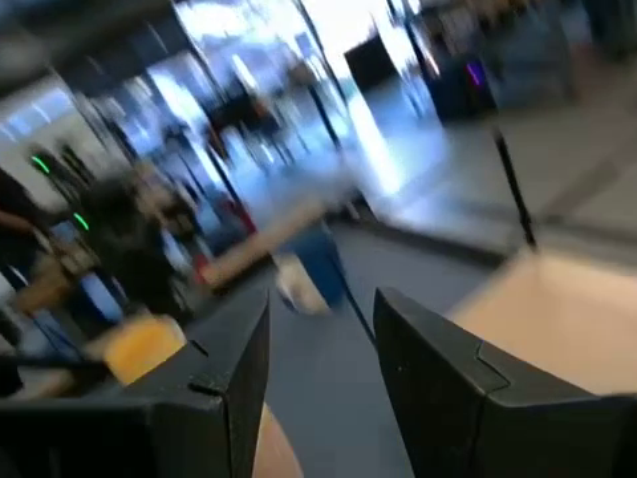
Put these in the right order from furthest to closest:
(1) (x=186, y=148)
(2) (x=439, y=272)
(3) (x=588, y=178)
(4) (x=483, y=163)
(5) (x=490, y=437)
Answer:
(1) (x=186, y=148) → (4) (x=483, y=163) → (3) (x=588, y=178) → (2) (x=439, y=272) → (5) (x=490, y=437)

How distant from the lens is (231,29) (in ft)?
10.610

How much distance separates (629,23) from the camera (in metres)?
2.646

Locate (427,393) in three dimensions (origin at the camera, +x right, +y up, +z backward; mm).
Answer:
(19, -27, -76)

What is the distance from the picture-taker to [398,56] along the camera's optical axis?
334.5 centimetres

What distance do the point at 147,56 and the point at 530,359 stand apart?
3.463 m

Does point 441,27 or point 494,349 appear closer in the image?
point 494,349

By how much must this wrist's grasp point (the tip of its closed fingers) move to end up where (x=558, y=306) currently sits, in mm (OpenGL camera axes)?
(189, -36, -249)

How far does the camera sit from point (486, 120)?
2.770m

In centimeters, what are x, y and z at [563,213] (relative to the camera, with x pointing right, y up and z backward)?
(89.2, 9.5, -162.5)

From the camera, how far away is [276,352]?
0.541m

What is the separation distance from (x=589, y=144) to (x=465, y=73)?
1338 mm

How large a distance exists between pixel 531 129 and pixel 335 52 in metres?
1.701

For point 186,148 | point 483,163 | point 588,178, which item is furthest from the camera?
point 186,148

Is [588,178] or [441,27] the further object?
[441,27]

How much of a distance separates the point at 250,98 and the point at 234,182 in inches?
26.35

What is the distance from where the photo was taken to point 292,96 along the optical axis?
3.453 meters

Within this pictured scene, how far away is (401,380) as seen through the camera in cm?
8.7

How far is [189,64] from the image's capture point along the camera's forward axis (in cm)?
321.1

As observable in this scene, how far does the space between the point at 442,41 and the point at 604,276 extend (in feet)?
10.214

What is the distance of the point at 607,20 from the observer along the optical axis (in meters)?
2.697

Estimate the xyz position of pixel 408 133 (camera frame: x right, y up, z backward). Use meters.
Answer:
(0.610, 0.726, -3.011)

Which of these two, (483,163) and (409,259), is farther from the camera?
(483,163)

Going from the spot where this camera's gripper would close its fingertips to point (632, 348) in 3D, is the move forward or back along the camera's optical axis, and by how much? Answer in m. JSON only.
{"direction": "forward", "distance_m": 0.193}

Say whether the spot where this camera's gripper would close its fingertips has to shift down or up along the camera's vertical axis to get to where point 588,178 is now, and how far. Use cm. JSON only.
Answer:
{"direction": "up", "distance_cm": 25.4}

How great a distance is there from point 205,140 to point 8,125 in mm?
1336

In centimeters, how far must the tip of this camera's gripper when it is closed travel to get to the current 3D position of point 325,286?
47.8
